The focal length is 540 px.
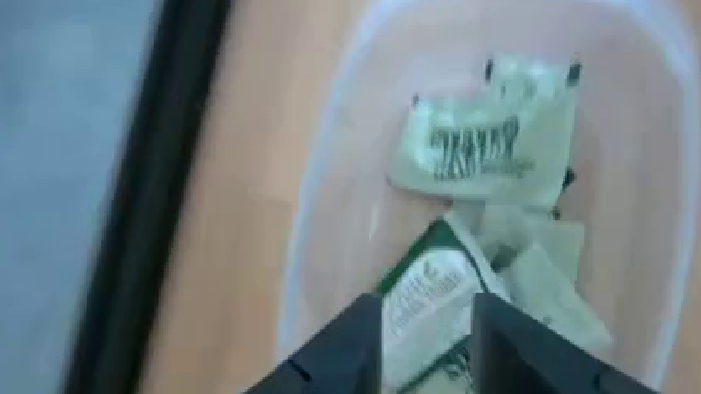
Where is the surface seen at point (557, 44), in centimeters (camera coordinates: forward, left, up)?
(21.1, -8.0, 5.9)

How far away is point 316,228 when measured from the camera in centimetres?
21.1

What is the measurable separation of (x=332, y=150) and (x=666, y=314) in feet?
0.44

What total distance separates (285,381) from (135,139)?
0.576ft

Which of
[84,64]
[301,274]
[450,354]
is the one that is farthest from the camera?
[84,64]

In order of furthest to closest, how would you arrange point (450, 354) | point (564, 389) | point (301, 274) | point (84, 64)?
point (84, 64) → point (301, 274) → point (450, 354) → point (564, 389)

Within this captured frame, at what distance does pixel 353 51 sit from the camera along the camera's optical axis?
0.23 meters

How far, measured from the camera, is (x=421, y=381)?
0.18 m

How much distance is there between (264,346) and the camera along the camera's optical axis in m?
0.20

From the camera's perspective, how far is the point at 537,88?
19.3 centimetres

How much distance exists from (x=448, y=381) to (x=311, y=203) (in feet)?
0.28

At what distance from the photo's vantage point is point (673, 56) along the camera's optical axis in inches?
7.62

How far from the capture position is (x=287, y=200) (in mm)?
219

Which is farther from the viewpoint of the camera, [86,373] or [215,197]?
[215,197]

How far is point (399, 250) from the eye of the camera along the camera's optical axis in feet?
0.66

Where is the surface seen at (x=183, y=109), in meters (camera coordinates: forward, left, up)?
(0.214, 0.065, 0.034)

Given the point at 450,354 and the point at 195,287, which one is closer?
the point at 450,354

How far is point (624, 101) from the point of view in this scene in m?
0.20

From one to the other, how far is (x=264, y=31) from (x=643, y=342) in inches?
7.62

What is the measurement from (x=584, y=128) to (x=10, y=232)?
3.819ft

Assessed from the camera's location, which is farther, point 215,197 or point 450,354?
point 215,197

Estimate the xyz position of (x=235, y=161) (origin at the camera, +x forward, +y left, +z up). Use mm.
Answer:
(228, 48, 14)

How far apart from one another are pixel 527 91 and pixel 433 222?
0.06 metres
